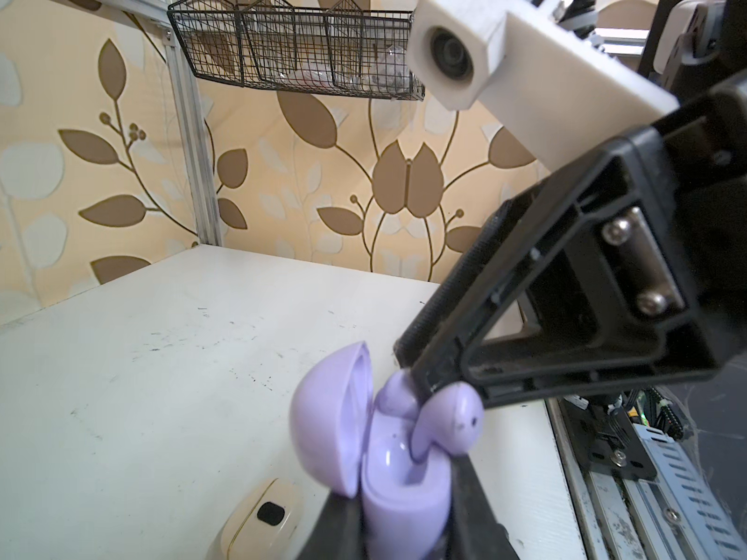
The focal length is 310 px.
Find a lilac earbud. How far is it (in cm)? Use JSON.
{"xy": [450, 418], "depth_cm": 8.2}
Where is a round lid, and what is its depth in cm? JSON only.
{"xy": [334, 391], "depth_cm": 7.6}
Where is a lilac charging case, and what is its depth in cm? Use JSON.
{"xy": [350, 442], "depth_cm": 7.4}
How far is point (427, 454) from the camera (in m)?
0.081
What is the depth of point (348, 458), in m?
0.071
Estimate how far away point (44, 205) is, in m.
0.453
